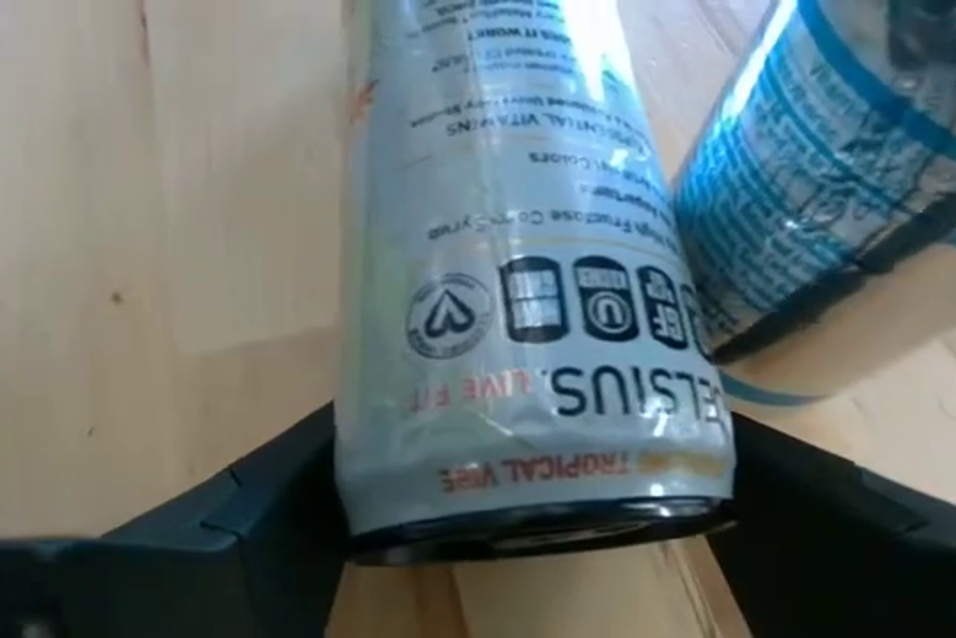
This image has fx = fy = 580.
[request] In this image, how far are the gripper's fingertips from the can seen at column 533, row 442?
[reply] Approx. 48 millimeters.
